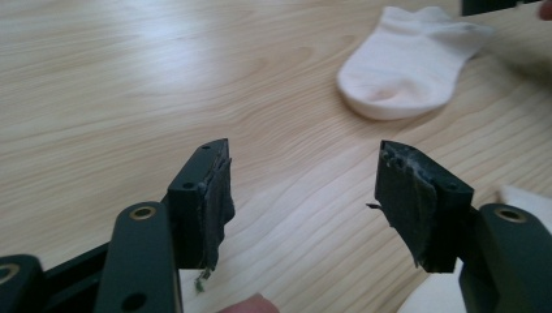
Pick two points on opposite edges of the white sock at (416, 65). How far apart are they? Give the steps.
Physical span ≈ 8.3 cm
Endpoints: (371, 36), (453, 89)
Span in the image = √((453 − 371)² + (89 − 36)²) = 98 px
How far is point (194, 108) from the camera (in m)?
0.175
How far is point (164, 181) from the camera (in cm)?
14.5
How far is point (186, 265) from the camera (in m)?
0.078
